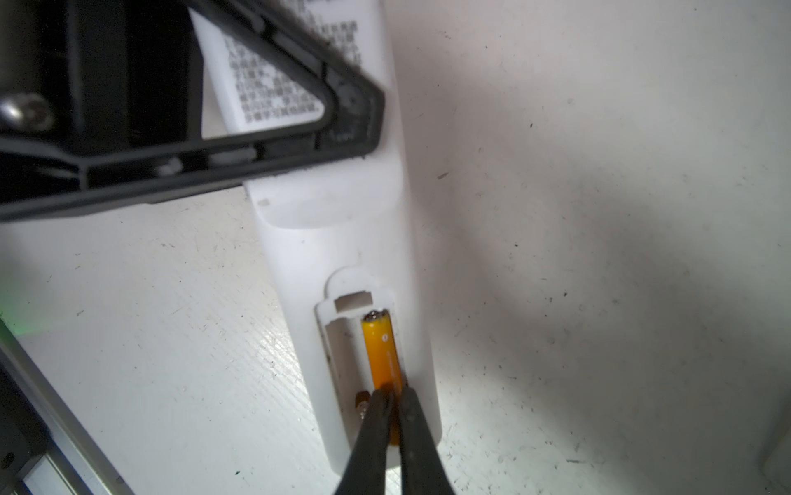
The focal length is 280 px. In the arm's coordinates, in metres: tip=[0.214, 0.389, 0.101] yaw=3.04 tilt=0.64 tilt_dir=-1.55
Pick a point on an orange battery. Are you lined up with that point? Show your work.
Orange battery: pixel (377, 327)
Spot straight below the gripper: (404, 349)
Error right in the image ~ -0.003 m
Error up in the image ~ 0.024 m
Image right, in the arm's axes = (cos(yaw), sin(yaw)) = (cos(3.04), sin(3.04)) = (-0.995, 0.101)
Image up, in the arm's axes = (-sin(yaw), cos(yaw)) = (-0.101, -0.995)
Move = error right * image right + error up * image up = -0.003 * (-0.995, 0.101) + 0.024 * (-0.101, -0.995) = (0.001, -0.024) m
New position = tip + move = (0.214, 0.389) + (0.001, -0.024) = (0.215, 0.365) m
Distance to move = sqrt(0.001**2 + (-0.024)**2) = 0.024 m
Lined up (within 0.02 m)? 0.024 >= 0.02, so no
